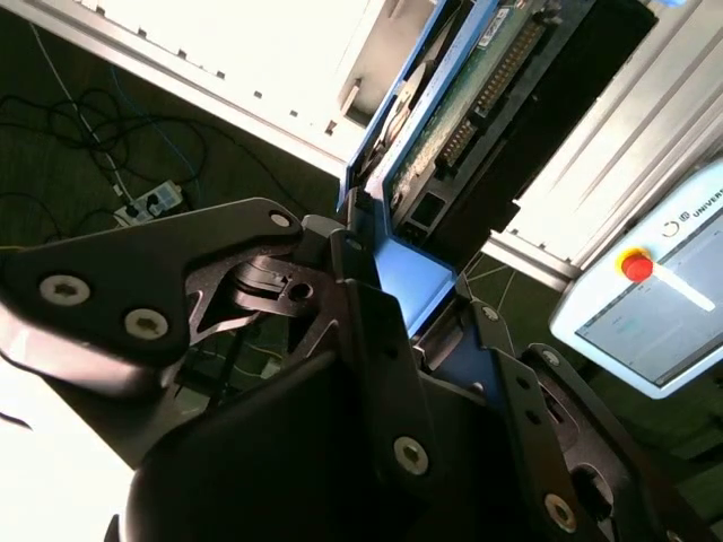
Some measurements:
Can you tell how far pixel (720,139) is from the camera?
Estimated at 45.9 centimeters.
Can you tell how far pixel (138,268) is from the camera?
Estimated at 7.6 centimeters.
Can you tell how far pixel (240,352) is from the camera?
Estimated at 168.8 centimeters.
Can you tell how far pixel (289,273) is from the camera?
Estimated at 10.8 centimeters.
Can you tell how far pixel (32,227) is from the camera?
Estimated at 145.5 centimeters.
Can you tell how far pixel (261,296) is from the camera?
Estimated at 10.8 centimeters.
